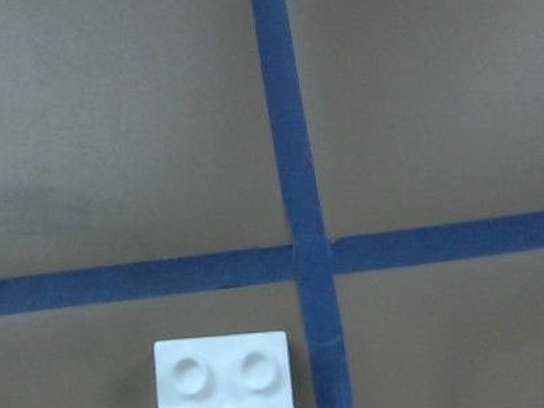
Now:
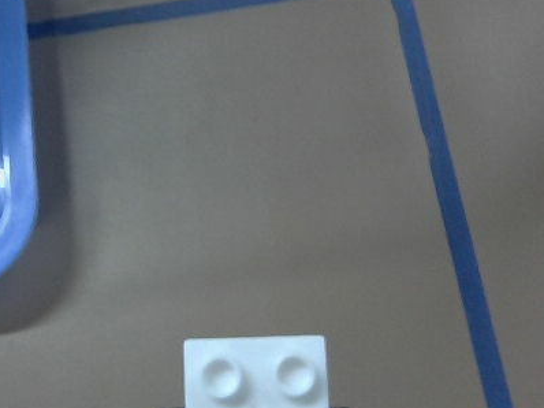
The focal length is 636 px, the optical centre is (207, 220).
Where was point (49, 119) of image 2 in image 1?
out of view
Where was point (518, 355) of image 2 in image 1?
[320, 46]
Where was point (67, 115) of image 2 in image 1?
out of view
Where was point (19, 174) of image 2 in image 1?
out of view
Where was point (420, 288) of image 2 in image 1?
out of view
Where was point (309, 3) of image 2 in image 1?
out of view
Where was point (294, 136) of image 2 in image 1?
out of view
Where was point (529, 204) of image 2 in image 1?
out of view
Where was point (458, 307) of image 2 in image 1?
out of view
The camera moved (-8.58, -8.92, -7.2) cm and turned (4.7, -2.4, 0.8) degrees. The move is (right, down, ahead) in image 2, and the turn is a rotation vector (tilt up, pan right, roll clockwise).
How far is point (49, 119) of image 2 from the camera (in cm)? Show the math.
In image 1: out of view, so can't triangulate
Estimated depth ≈ 30.3 cm
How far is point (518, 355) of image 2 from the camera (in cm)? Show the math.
In image 1: (320, 46)
Lens distortion: small
With the camera's turn undone = (320, 46) rotated by (-4.7, 2.4, -0.8) degrees = (343, 98)
Shift in y = 98 - 355 = -257 px
Pixels from centre = 98 - 220 = -122 px
Depth = (focal length × move down - pixels from centre × move ahead) / shift = (636 × (-8.92) - (-122) × (-7.2)) / (-257) = (-5673.12 - 878.4) / (-257) = -6551.52 / (-257) = 25.5 cm
